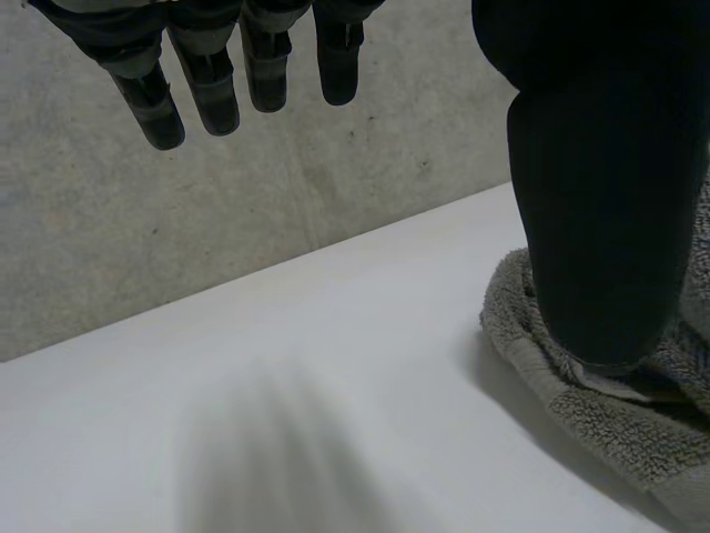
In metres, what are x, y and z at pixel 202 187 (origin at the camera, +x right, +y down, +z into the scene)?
(-0.208, -0.112, 0.588)

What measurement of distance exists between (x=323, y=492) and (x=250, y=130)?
49.7 centimetres

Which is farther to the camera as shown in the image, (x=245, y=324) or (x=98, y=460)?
(x=245, y=324)

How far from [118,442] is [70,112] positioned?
1.315ft

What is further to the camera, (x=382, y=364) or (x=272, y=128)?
(x=272, y=128)

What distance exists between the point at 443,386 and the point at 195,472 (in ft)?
0.540

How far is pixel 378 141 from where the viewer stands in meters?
0.676

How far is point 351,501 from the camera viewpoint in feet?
0.718

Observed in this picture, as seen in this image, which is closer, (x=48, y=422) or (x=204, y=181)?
(x=48, y=422)

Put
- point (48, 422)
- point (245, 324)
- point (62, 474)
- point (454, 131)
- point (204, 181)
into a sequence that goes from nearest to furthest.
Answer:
point (62, 474) < point (48, 422) < point (245, 324) < point (204, 181) < point (454, 131)

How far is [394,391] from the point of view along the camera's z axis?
29.5 centimetres

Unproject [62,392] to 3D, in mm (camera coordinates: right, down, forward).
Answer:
(-286, 119, 421)

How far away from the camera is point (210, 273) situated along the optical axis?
2.029 ft

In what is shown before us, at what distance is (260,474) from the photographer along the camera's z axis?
251mm

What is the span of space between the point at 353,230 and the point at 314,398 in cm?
41.5

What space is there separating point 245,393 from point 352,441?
0.371ft

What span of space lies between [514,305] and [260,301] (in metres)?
0.334

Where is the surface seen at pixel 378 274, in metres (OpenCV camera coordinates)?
(0.027, 0.005, 0.510)

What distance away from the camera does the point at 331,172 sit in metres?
0.656

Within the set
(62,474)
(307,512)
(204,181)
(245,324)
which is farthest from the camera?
(204,181)

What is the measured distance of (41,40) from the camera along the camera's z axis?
0.484m

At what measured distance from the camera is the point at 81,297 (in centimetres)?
56.0

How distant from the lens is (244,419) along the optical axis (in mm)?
305
